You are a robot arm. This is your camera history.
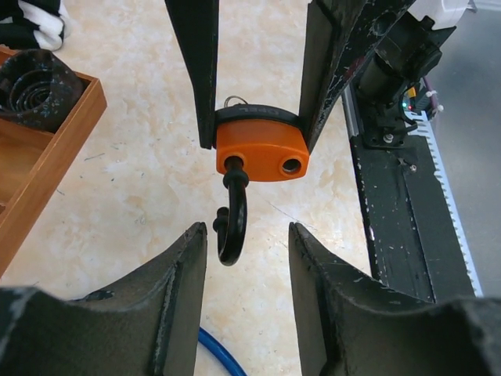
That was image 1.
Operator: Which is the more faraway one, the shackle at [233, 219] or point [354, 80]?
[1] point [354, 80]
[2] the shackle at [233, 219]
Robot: [1] point [354, 80]
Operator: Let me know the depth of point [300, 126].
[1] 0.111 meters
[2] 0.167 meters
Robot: [2] 0.167 meters
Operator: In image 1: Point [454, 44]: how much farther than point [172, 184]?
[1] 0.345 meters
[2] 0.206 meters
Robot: [2] 0.206 meters
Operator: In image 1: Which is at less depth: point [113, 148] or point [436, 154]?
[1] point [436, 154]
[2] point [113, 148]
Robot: [2] point [113, 148]
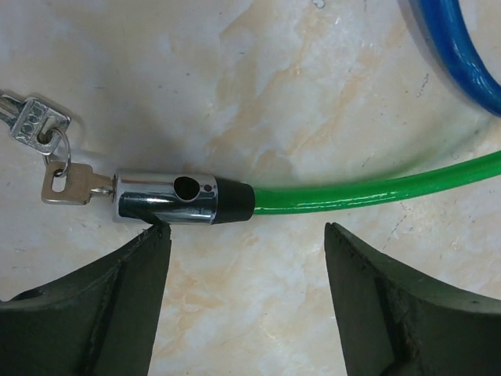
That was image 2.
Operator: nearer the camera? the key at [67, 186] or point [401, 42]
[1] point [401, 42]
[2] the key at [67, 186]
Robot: [2] the key at [67, 186]
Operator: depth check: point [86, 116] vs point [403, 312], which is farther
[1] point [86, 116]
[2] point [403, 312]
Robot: [1] point [86, 116]
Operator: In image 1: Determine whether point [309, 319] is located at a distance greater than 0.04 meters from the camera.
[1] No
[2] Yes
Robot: [2] Yes
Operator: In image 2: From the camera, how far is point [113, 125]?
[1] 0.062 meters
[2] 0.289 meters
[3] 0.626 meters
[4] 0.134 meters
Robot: [4] 0.134 meters
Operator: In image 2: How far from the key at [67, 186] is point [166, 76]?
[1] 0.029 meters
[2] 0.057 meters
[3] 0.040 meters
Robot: [2] 0.057 meters
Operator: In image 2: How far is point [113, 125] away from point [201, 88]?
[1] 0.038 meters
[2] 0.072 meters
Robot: [1] 0.038 meters
